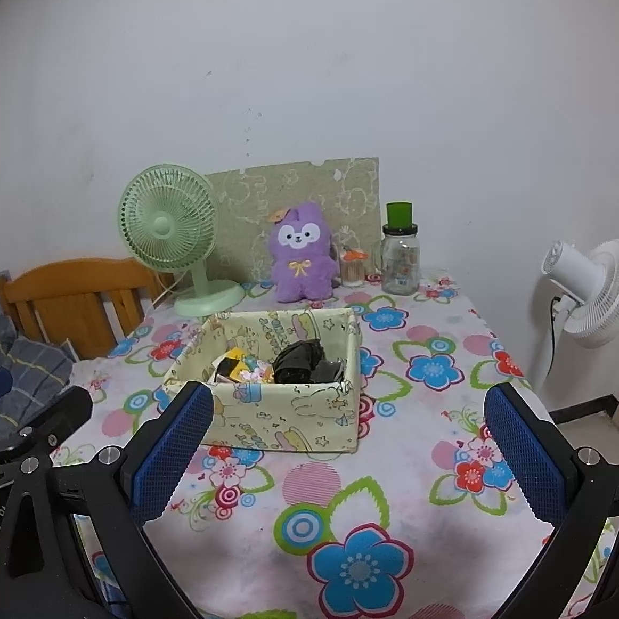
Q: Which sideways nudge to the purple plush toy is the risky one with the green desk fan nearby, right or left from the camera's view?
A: left
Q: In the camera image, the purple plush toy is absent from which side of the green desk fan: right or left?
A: left
